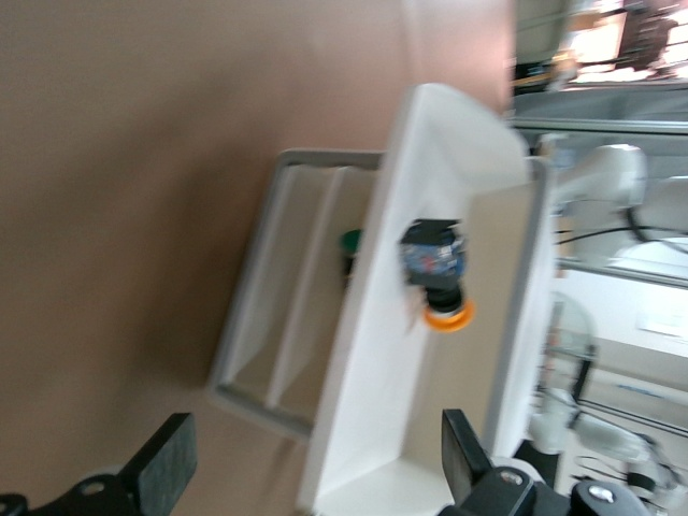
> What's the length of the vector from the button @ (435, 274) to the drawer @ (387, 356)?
6.7 cm
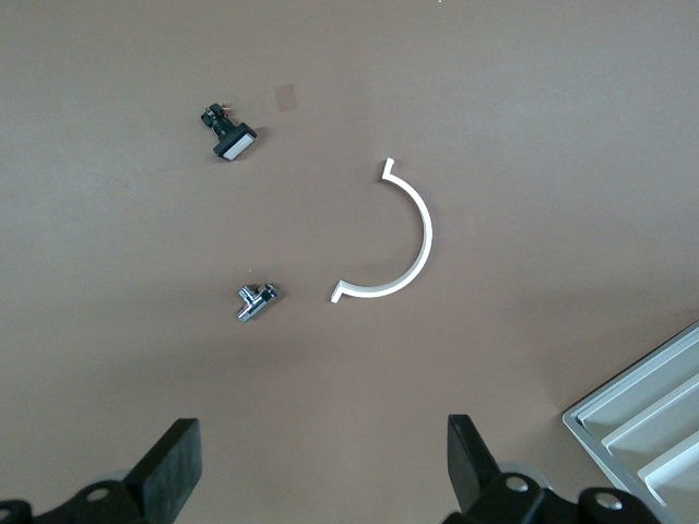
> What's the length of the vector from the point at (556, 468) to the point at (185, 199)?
64.2 cm
